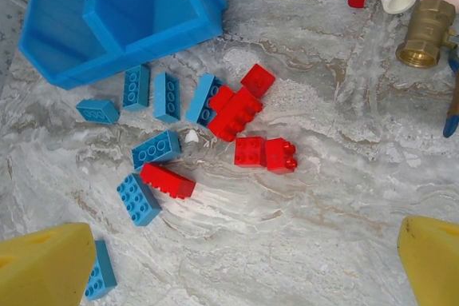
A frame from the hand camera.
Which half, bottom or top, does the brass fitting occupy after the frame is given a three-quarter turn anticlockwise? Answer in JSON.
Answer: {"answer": "bottom"}
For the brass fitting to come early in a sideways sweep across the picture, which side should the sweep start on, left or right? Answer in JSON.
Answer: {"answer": "right"}
